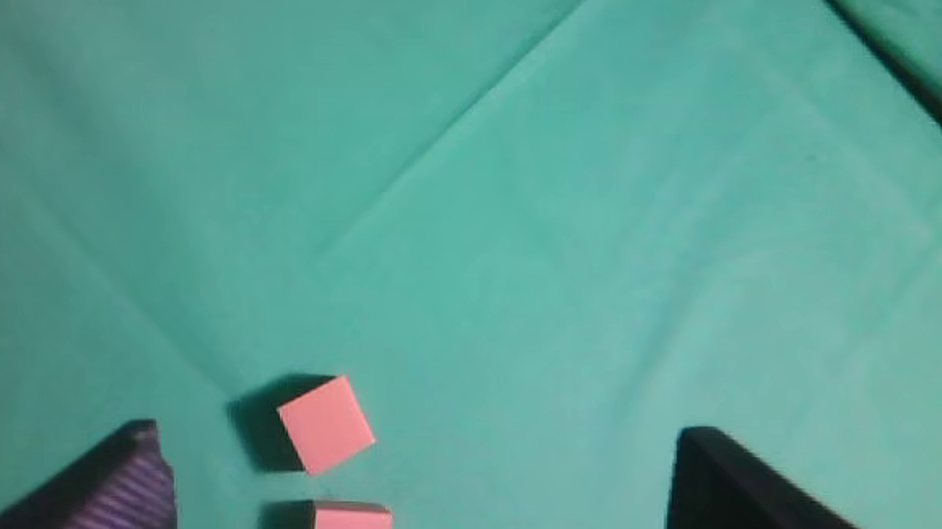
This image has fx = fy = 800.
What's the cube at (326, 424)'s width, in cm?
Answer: 2.8
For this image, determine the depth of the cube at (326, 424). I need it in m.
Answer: 0.308
